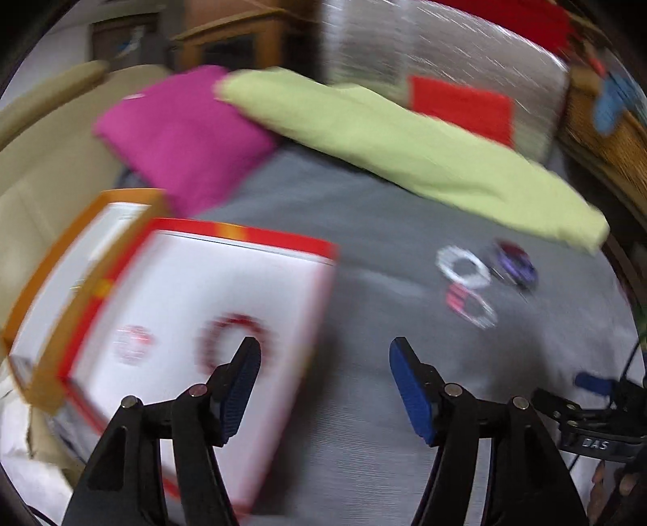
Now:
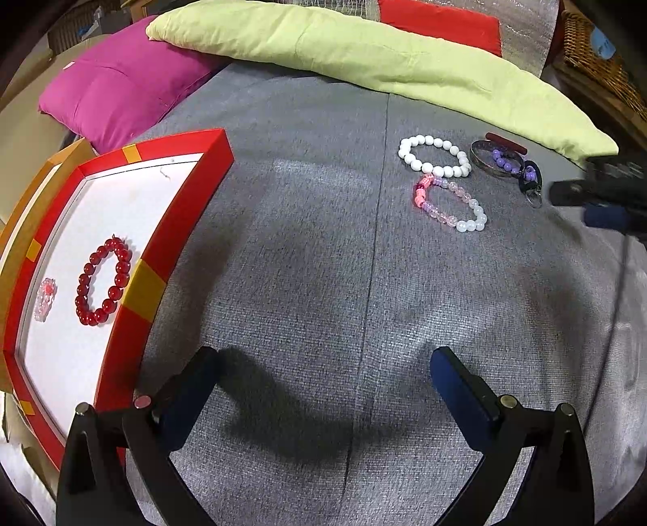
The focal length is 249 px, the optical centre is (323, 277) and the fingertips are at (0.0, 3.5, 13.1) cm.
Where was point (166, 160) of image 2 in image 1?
[273, 249]
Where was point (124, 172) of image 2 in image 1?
[219, 243]
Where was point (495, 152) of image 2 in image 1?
[505, 261]
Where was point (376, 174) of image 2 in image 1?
[426, 284]
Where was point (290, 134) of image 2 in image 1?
[364, 241]
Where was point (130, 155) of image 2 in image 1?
[230, 232]
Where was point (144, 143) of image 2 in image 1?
[250, 229]
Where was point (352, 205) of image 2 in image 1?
[414, 309]
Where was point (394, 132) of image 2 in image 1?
[435, 246]
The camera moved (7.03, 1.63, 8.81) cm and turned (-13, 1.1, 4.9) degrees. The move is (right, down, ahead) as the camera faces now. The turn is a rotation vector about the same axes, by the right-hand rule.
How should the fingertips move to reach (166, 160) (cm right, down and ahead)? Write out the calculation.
In image 1: (273, 249)
Lens distortion: too large to triangulate
Depth by eye ~ 17.4 cm
Right of the camera ~ -14.2 cm
Down from the camera ~ -10.7 cm
Offset = (right, down, depth) - fingertips = (-14.2, -10.7, 17.4) - (0.0, 3.5, 13.1) = (-14.2, -14.2, 4.3) cm
Between the fingers? no
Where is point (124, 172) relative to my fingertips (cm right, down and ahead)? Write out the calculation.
In image 1: (219, 243)
Lens distortion: too large to triangulate
Depth by eye ~ 18.5 cm
Right of the camera ~ -21.3 cm
Down from the camera ~ -11.3 cm
Offset = (right, down, depth) - fingertips = (-21.3, -11.3, 18.5) - (0.0, 3.5, 13.1) = (-21.3, -14.8, 5.4) cm
Between the fingers? no
